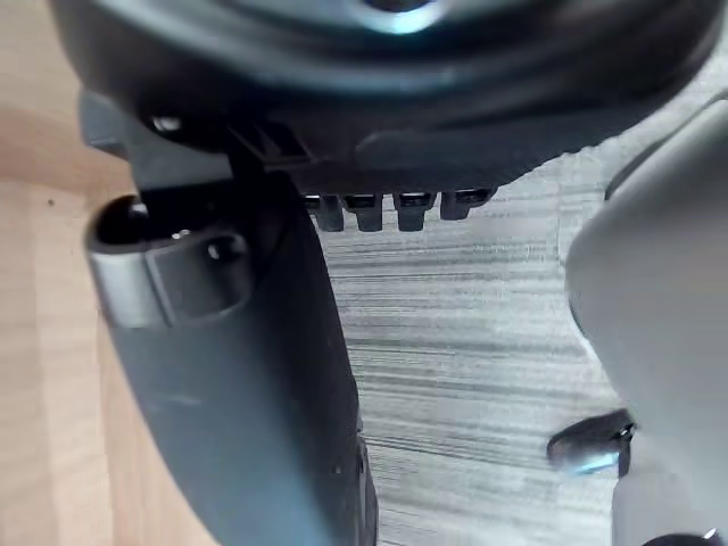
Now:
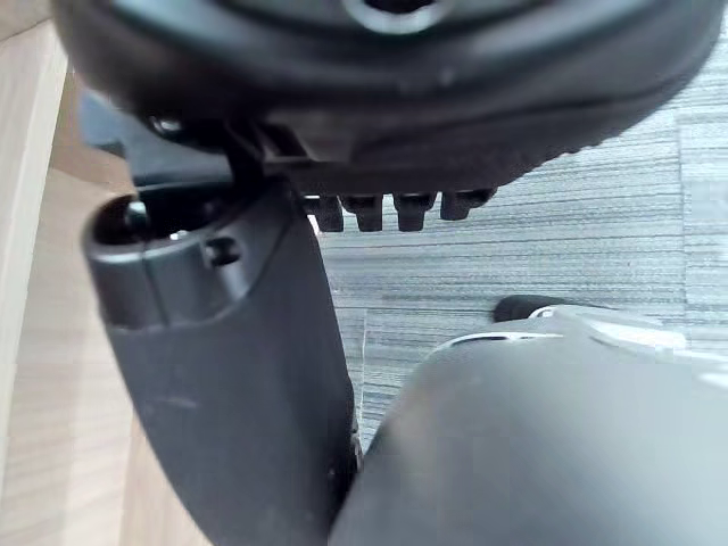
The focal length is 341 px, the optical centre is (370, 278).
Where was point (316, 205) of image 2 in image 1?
on the gripper
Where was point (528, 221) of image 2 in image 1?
hidden
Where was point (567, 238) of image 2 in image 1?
hidden
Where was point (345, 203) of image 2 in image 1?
on the gripper
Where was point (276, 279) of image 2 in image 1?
on the gripper
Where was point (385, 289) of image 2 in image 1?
hidden
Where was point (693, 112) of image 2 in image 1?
hidden
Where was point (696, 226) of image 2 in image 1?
[579, 180]
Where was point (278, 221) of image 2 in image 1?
on the gripper
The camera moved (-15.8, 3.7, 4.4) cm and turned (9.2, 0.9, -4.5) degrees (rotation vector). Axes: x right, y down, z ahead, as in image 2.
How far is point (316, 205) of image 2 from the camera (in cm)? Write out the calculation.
In image 1: it moves with the camera, so can't triangulate
Depth by eye: about 9.6 cm
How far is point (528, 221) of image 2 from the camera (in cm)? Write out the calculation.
In image 1: hidden, so can't triangulate
Depth by eye: about 56.4 cm
